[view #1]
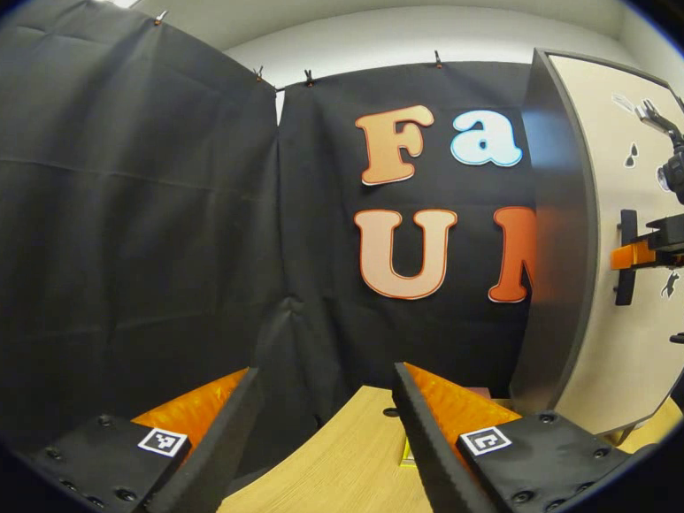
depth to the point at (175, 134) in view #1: 22.8 in
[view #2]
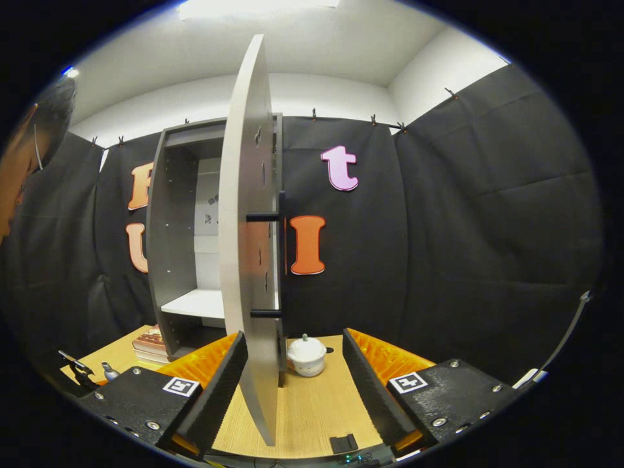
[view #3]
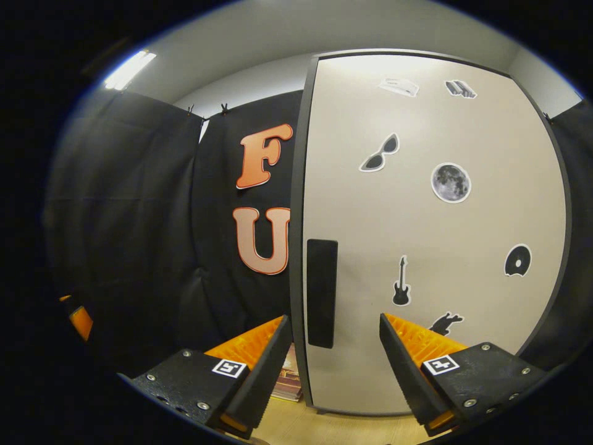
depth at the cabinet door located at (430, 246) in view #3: 6.6 in
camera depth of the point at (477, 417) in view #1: 3.4 in
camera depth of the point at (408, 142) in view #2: 17.5 in
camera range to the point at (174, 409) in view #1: 3.4 in
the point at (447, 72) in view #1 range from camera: 30.1 in
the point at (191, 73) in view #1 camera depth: 22.5 in
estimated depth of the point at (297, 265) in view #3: 8.4 in
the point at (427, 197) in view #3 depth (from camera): 6.7 in
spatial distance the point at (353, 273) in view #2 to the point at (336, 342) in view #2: 6.6 in
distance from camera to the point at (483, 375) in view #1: 28.6 in
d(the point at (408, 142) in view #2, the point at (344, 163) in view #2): 7.8 in
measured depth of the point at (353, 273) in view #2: 16.8 in
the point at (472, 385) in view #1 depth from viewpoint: 29.4 in
